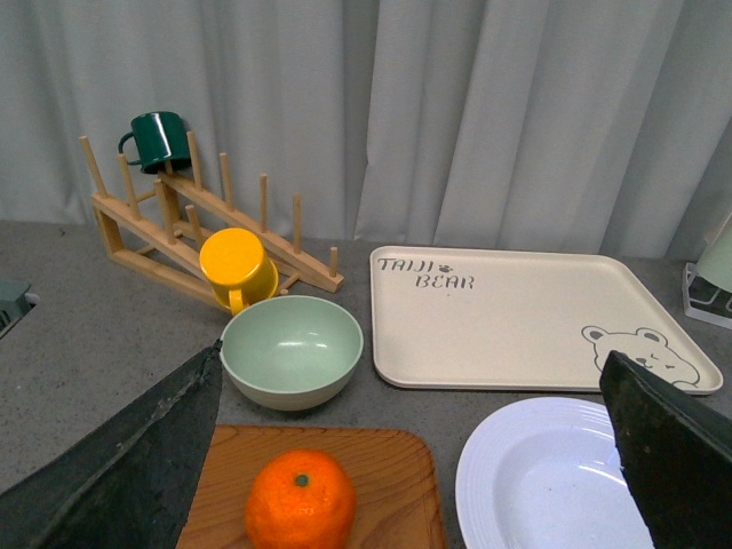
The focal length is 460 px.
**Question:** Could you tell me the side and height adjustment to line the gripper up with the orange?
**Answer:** left 5.1 cm, then down 19.4 cm

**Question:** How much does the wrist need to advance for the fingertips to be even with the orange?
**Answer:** 10.0 cm

